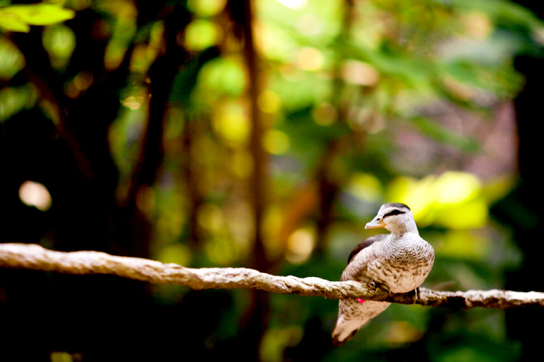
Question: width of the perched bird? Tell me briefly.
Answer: I'd estimate 107 mm.

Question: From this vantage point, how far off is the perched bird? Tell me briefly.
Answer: Its depth is about 677 mm.

